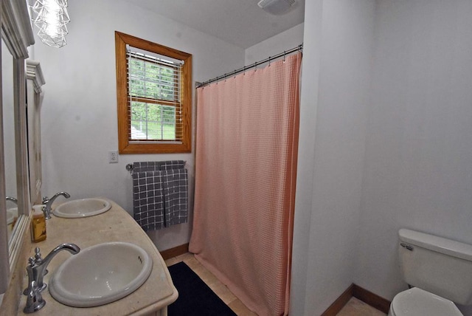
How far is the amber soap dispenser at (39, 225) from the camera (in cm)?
105.0
